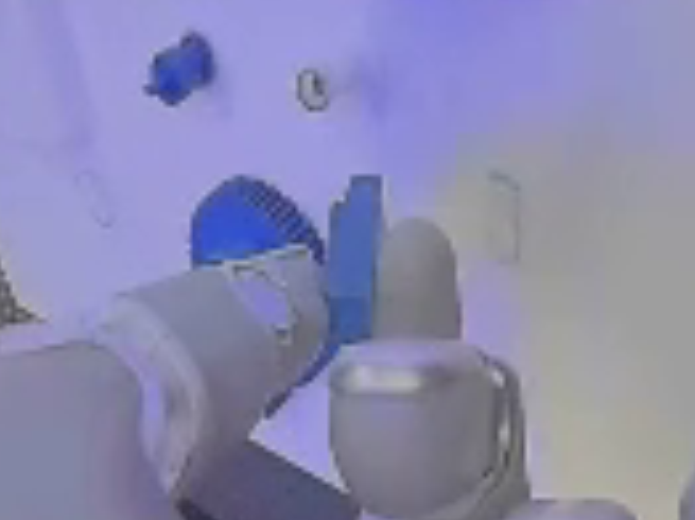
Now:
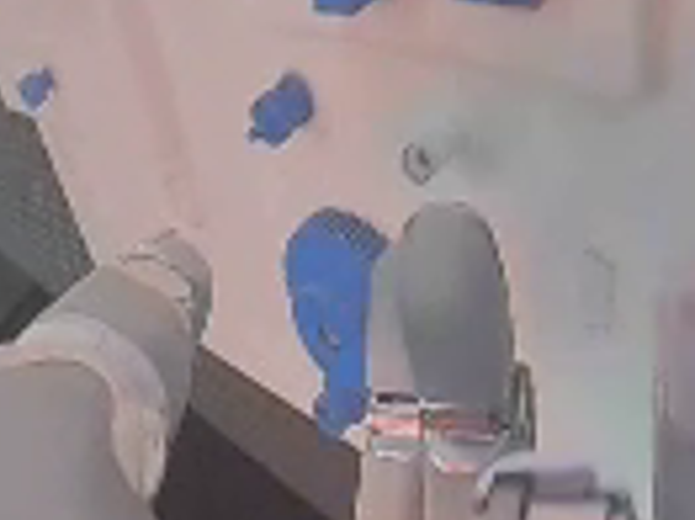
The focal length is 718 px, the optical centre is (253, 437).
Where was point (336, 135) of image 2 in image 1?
[236, 87]
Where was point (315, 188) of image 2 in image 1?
[219, 152]
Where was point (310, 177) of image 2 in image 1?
[213, 140]
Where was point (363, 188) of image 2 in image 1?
[267, 145]
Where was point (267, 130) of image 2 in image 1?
[166, 87]
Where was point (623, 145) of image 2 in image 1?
[518, 42]
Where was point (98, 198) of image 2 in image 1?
[8, 203]
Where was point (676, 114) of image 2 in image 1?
out of view
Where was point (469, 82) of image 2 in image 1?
[361, 0]
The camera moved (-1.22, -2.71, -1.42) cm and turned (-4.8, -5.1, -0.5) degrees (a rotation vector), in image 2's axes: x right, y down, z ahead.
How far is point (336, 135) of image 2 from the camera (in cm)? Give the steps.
Match in image 1: (236, 87)
Lens distortion: too large to triangulate
Depth ≈ 21.0 cm
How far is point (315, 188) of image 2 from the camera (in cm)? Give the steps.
Match in image 1: (219, 152)
Lens distortion: too large to triangulate
Depth ≈ 23.3 cm
